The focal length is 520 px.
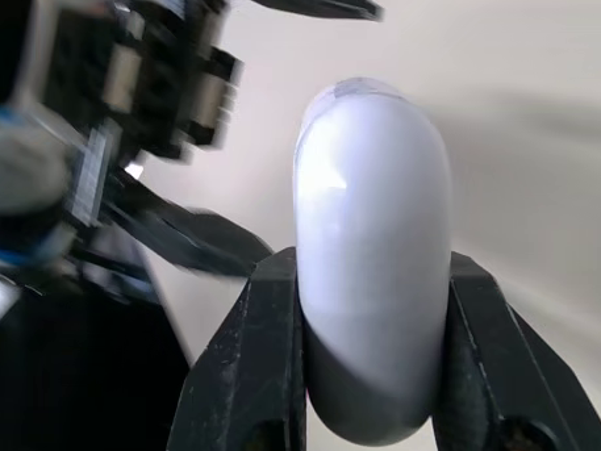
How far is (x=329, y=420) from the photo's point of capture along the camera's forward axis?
0.073 m

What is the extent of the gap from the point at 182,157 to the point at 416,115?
14.0 centimetres

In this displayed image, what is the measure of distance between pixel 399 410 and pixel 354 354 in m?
0.011

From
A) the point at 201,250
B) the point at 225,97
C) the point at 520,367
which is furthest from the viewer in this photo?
the point at 225,97

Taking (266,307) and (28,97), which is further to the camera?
(28,97)

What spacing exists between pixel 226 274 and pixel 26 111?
0.269ft

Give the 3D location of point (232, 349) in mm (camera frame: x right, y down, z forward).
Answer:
(-8, 15, 64)

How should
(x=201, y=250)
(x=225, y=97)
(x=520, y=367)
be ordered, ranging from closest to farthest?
(x=520, y=367) → (x=201, y=250) → (x=225, y=97)

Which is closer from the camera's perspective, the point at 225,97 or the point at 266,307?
the point at 266,307

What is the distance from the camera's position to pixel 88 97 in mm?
170

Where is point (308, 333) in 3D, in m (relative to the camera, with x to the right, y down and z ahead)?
(0.001, 0.015, 0.072)

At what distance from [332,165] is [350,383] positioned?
2.9cm

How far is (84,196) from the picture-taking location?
6.70 inches

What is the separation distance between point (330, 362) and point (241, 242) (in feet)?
0.259

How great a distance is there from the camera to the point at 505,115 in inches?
10.00

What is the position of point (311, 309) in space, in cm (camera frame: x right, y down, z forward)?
(0.1, 1.1, 7.0)

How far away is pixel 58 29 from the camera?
0.158 m

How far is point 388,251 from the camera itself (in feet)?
0.208

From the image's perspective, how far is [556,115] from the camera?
23.3cm

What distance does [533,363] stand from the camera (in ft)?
0.202

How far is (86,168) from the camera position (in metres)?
0.171

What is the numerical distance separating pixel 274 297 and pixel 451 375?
0.026 metres

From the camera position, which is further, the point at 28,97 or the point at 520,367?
the point at 28,97
